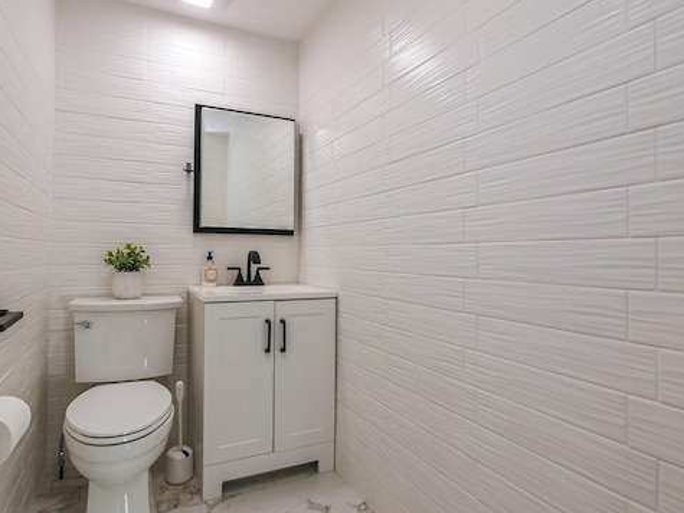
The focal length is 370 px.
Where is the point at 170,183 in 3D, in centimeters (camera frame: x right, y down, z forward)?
(-95, -40, 194)

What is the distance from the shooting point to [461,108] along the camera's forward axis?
1216 millimetres

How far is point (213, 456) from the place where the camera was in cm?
156

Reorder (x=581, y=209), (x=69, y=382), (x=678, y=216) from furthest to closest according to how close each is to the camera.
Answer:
(x=69, y=382)
(x=581, y=209)
(x=678, y=216)

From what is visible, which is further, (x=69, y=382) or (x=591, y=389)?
(x=69, y=382)

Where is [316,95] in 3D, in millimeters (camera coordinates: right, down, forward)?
(-160, -911, 2108)

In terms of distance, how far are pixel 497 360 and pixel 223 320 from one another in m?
1.07

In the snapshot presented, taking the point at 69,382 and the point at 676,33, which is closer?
the point at 676,33

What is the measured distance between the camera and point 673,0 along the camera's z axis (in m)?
0.79

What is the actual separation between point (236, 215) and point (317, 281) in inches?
23.5

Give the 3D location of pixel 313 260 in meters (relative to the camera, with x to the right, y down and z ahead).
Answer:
(-0.18, 0.02, 2.12)

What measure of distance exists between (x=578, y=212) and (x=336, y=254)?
114cm

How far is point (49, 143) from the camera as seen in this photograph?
5.22 feet

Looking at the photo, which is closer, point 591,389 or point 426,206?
point 591,389

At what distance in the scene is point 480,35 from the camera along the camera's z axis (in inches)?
45.5

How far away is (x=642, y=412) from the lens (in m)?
0.82

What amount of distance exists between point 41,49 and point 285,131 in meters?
1.21

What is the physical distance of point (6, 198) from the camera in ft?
3.45

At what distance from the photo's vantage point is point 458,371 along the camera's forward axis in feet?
4.00

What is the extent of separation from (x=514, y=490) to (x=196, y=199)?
5.96 feet

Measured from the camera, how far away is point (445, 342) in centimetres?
127

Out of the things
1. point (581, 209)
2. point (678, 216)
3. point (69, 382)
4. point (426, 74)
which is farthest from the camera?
point (69, 382)

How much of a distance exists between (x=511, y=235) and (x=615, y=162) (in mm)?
279
